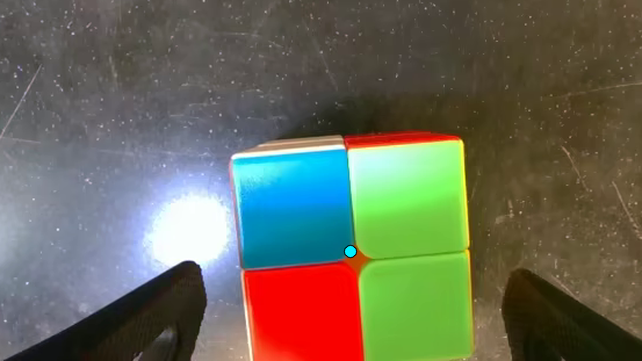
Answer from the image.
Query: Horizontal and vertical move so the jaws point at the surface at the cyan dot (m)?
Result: Left: 0.001 metres / up: 0.018 metres
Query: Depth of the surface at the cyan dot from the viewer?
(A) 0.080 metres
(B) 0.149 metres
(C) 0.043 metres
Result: (A)
